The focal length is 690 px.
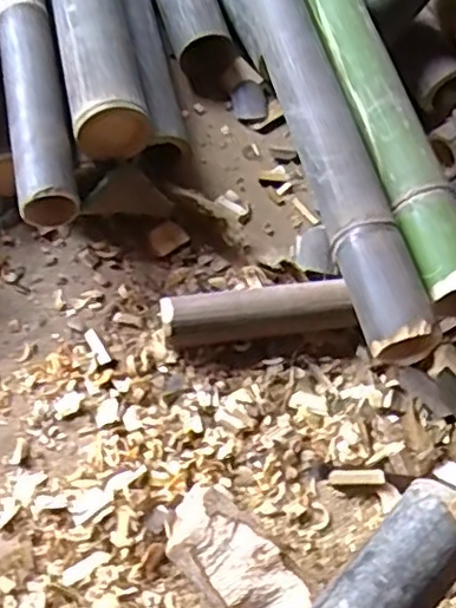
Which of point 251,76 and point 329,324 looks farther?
point 251,76

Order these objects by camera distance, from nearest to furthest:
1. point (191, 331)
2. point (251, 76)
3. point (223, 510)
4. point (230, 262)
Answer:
point (223, 510)
point (191, 331)
point (230, 262)
point (251, 76)

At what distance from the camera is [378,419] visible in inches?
27.24

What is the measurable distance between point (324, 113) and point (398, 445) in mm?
331

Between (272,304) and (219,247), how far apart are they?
0.106m

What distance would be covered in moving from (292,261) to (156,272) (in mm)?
150

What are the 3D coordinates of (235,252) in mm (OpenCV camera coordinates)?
(7, -55, 765)

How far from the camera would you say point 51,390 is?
694 mm

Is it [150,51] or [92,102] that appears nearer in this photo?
[92,102]

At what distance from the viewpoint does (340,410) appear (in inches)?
27.49

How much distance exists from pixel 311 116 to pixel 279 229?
15.3cm

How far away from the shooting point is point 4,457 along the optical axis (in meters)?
0.658

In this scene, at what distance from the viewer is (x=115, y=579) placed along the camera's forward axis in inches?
23.65

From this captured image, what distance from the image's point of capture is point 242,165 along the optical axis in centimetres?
85.1

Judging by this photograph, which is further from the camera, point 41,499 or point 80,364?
point 80,364

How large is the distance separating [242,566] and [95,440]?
0.193 m

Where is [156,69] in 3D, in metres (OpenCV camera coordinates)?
(-0.083, -0.266, 0.798)

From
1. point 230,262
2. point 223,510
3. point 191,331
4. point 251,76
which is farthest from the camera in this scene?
point 251,76

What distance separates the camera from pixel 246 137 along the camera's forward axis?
860mm

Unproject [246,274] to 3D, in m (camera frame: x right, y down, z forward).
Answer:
(0.019, -0.031, 0.767)

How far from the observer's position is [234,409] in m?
0.692

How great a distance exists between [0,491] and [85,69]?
43.0cm

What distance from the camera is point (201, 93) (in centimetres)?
90.8
